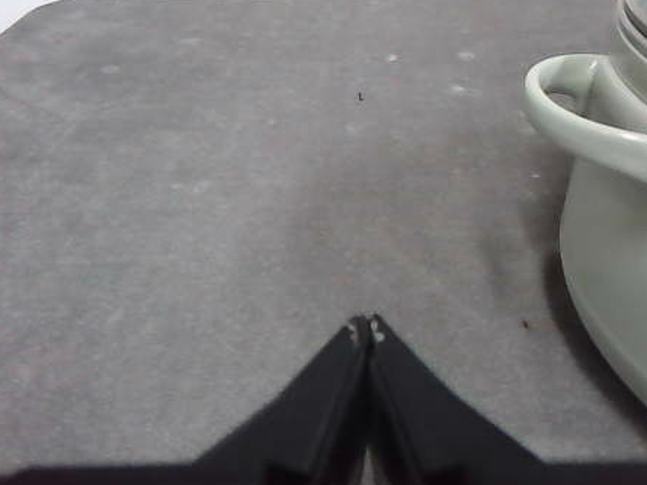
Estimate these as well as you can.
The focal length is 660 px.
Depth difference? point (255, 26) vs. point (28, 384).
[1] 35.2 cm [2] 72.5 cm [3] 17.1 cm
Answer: [1] 35.2 cm
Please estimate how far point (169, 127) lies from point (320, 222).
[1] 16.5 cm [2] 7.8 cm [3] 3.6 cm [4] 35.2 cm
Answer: [1] 16.5 cm
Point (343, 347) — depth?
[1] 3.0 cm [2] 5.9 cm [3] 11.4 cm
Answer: [3] 11.4 cm
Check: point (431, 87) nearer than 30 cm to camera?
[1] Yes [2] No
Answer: [2] No
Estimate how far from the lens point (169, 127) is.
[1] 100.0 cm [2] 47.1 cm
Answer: [2] 47.1 cm
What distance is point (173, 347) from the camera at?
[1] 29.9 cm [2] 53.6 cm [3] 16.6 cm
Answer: [1] 29.9 cm
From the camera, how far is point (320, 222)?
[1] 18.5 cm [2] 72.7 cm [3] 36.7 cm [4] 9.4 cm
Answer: [3] 36.7 cm
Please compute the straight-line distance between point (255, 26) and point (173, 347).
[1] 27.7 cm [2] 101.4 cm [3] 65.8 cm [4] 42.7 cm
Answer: [4] 42.7 cm
